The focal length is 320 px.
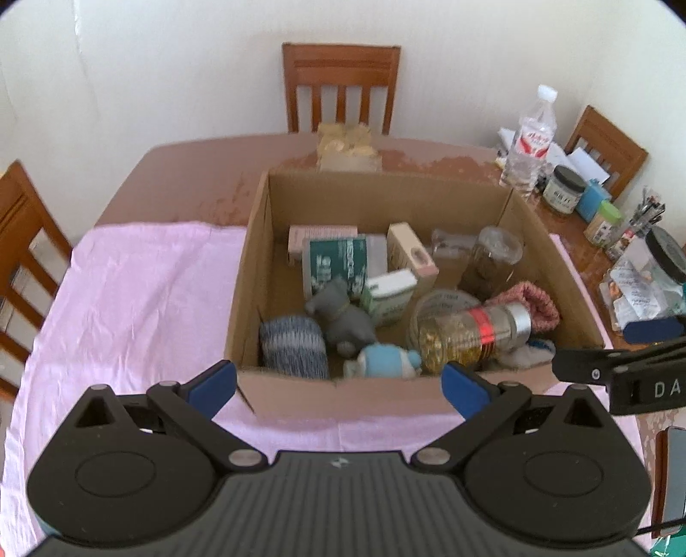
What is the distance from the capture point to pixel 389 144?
1.889ft

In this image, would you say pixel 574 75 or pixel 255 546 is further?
pixel 574 75

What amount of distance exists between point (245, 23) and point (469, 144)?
95.3 centimetres

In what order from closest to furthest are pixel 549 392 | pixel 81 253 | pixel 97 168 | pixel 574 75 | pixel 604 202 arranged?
pixel 549 392 → pixel 81 253 → pixel 604 202 → pixel 574 75 → pixel 97 168

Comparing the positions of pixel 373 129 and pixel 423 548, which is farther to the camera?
pixel 373 129

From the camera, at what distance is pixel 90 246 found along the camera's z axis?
35.9 centimetres

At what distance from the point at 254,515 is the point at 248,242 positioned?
208 millimetres

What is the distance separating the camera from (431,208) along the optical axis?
34.2cm

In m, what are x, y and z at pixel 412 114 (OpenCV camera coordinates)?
(0.266, -0.637, 1.028)

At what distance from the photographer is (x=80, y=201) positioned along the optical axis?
1.13 m

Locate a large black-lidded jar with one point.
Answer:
(652, 279)

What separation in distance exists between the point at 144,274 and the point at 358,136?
359 millimetres

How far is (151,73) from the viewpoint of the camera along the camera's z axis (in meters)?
0.78

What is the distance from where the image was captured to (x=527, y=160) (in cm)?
41.4

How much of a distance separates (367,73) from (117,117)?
94.2cm

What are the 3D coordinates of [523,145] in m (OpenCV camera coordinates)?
(0.286, -0.221, 0.402)

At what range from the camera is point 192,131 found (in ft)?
3.28

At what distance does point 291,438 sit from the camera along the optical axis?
0.24 meters
